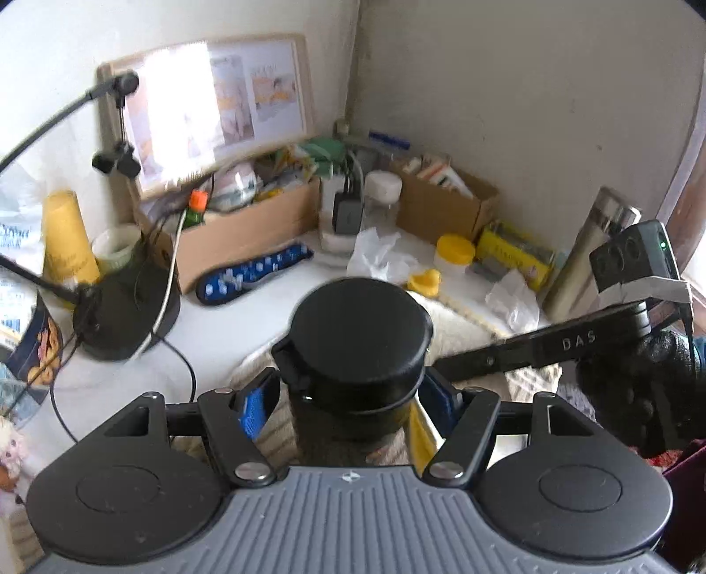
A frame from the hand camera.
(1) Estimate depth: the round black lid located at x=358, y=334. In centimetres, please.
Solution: 11.2 centimetres
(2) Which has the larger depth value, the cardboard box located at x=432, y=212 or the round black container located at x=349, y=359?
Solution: the cardboard box
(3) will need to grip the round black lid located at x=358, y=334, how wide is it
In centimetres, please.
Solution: 4.7 centimetres
